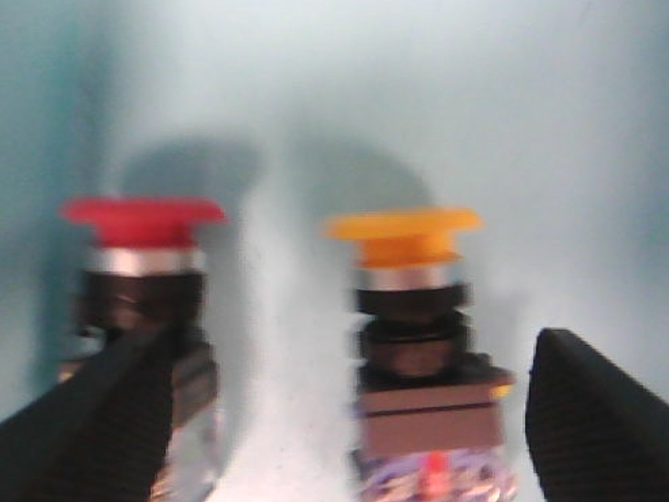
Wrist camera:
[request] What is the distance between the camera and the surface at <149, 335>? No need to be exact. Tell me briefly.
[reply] Looking through the camera, the surface at <149, 335> is about 108 mm away.
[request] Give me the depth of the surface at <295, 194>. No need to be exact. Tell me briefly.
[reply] The range from the camera to the surface at <295, 194> is 195 mm.
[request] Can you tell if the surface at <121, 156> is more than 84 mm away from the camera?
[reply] yes
